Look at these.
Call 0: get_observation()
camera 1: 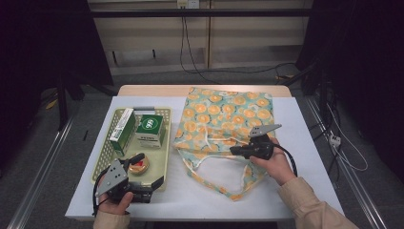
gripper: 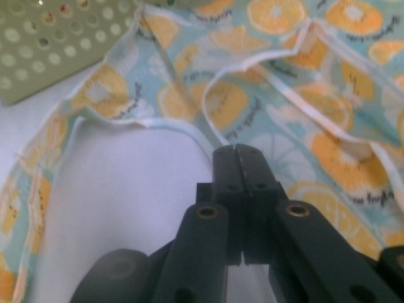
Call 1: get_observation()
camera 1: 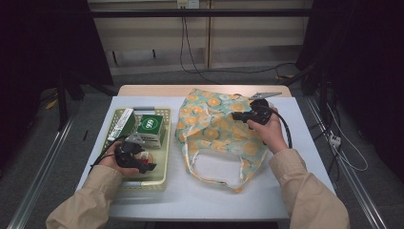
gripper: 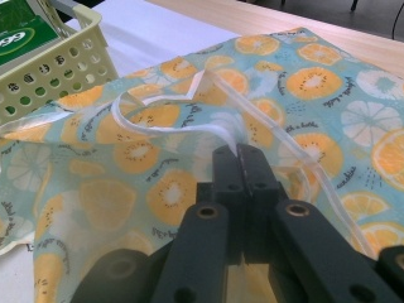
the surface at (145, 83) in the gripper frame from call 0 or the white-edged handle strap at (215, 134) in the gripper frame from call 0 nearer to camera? the white-edged handle strap at (215, 134) in the gripper frame from call 0
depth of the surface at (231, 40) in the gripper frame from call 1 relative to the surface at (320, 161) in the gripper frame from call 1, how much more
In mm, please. 115 mm
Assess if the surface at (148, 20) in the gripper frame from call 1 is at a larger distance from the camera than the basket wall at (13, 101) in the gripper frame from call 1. yes
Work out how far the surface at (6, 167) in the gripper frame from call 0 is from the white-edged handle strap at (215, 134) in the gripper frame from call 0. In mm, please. 163 mm
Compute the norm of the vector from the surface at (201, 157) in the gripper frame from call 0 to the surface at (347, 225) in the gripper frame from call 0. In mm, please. 92 mm
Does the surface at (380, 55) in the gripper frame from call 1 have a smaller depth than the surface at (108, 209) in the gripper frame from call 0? no
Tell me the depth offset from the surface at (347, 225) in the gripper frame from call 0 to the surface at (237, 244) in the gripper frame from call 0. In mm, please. -35 mm
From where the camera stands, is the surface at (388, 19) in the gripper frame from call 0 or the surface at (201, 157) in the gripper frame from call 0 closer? the surface at (201, 157) in the gripper frame from call 0
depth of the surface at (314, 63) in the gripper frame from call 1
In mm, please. 266 mm
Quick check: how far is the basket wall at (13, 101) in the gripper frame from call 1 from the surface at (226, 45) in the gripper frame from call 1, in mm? 219 mm
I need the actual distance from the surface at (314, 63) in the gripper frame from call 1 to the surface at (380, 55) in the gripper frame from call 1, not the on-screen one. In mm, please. 93 mm
